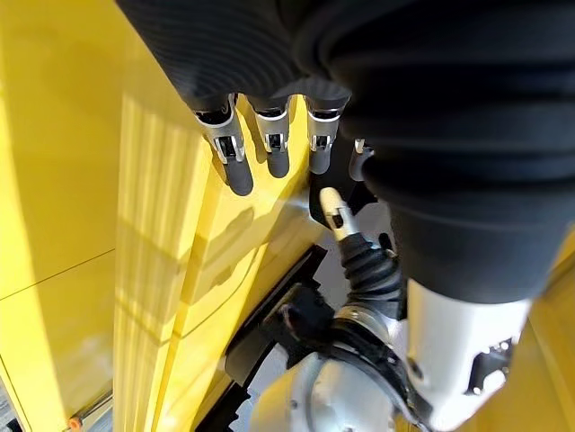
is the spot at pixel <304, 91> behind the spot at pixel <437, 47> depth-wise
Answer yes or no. yes
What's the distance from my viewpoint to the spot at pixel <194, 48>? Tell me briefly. Seen from the camera, the spot at pixel <194, 48> lies at a depth of 2.6 in.
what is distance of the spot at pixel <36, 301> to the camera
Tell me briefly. The spot at pixel <36, 301> is at a depth of 18.2 in.
